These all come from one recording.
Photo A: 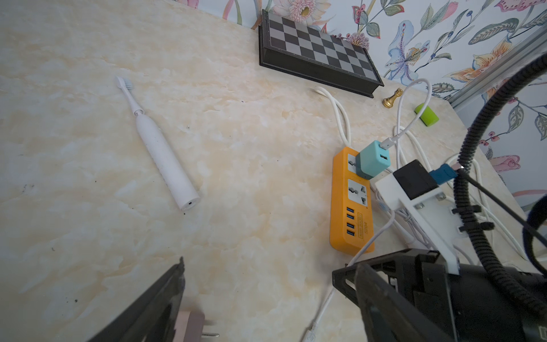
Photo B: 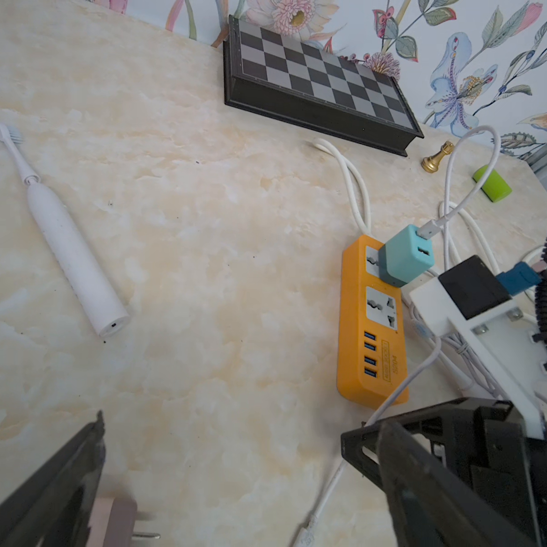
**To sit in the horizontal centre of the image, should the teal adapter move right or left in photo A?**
Left.

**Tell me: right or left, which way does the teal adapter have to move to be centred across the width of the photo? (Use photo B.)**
Left.

